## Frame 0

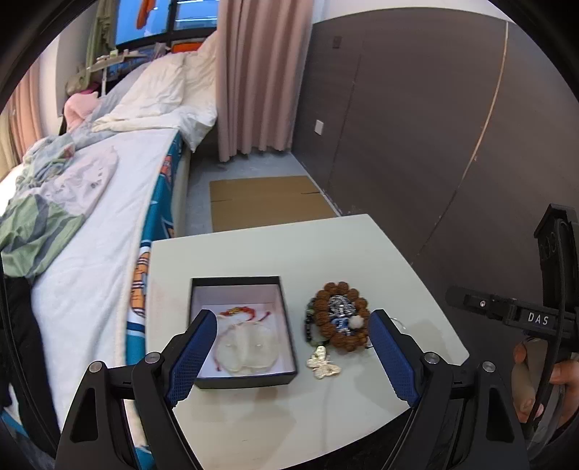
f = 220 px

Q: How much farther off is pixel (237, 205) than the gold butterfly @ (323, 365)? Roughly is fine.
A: 0.95 m
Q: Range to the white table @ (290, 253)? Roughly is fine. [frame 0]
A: 0.37 m
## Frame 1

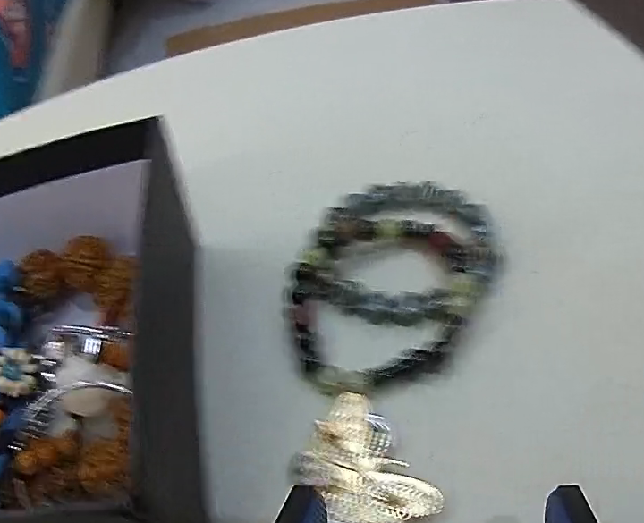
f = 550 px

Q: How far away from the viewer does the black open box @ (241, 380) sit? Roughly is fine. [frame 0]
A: 0.18 m
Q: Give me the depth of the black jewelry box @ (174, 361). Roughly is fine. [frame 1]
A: 0.14 m
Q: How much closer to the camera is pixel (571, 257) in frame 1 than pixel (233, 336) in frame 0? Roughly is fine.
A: 0.05 m
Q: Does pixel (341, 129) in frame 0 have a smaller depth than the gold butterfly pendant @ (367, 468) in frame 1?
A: No
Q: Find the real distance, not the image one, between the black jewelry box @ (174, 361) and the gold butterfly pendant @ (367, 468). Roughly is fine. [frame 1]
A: 0.06 m
